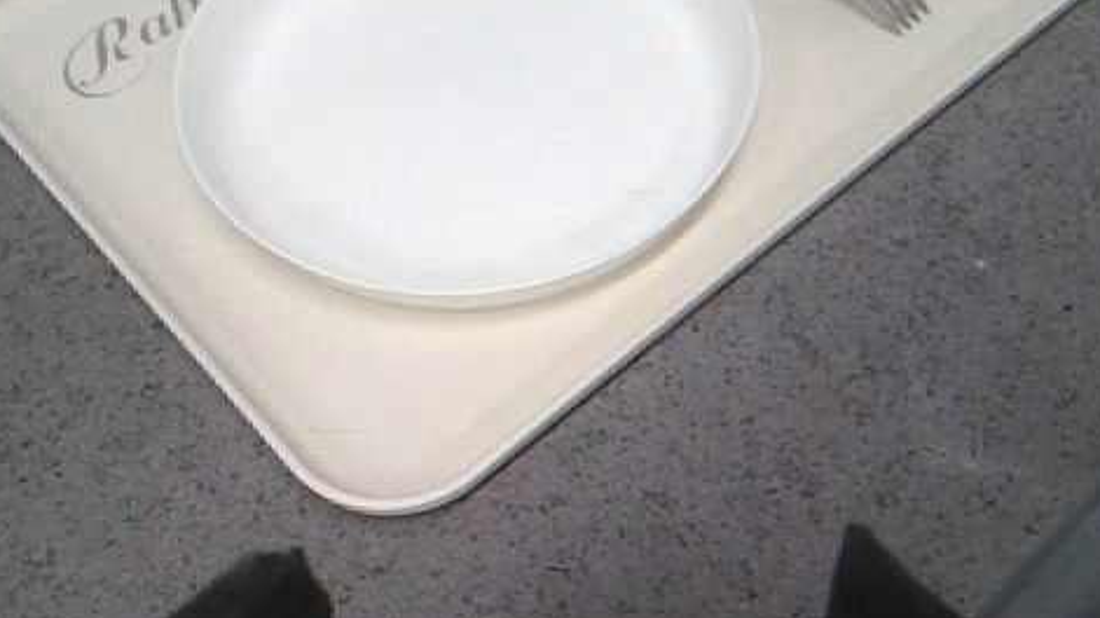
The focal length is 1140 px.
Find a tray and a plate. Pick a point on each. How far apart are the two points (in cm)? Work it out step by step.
Tray: pixel (392, 403), depth ≈ 32.4 cm
Plate: pixel (469, 80), depth ≈ 38.1 cm
Difference in the image plane ≈ 10.7 cm
Depth difference = 38.1 - 32.4 = 5.7 cm
Total distance = √(difference in the image plane² + depth difference²) = √(10.7² + 5.7²) = 12.1 cm
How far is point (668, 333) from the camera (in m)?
0.34
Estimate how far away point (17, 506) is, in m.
0.31
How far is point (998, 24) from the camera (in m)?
0.39
